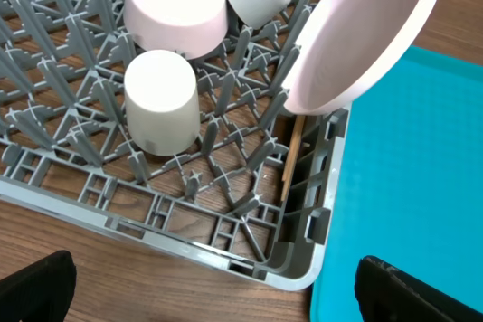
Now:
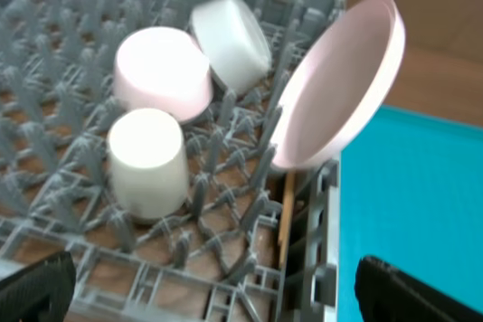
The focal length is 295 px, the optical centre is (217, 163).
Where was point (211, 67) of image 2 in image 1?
[227, 1]
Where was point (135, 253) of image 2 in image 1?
[149, 186]
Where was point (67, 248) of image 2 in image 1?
[88, 178]
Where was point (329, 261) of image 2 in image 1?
[325, 206]
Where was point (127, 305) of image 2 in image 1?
[145, 234]
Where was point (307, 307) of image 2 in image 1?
[301, 238]
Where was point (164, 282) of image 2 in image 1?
[175, 211]
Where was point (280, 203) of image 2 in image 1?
[287, 145]
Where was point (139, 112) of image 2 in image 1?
[153, 53]
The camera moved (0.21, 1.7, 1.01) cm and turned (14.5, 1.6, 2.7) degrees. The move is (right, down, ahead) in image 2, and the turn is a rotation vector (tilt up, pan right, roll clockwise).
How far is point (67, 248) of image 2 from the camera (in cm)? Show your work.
Same point in image 1: (88, 178)
Lens distortion: small
With the camera's turn undone = (88, 178) rotated by (-14.5, -1.6, -2.7) degrees = (74, 263)
Parallax in y = 263 - 248 = 15 px
Pixels from centre = 263 - 163 = 100 px
Depth = (focal length * move down - pixels from centre * move ahead) / parallax = (295 * 1.7 - 100 * 1.01) / 15 = (501.5 - 101) / 15 = 400.5 / 15 = 26.7 cm
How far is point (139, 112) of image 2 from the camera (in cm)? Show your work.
Same point in image 1: (153, 53)
Lens distortion: small
With the camera's turn undone = (153, 53) rotated by (-14.5, -1.6, -2.7) degrees = (145, 135)
Parallax in y = 135 - 112 = 23 px
Pixels from centre = 135 - 163 = -28 px
Depth = (focal length * move down - pixels from centre * move ahead) / parallax = (295 * 1.7 - (-28) * 1.01) / 23 = (501.5 - (-28.28)) / 23 = 529.78 / 23 = 23.0 cm
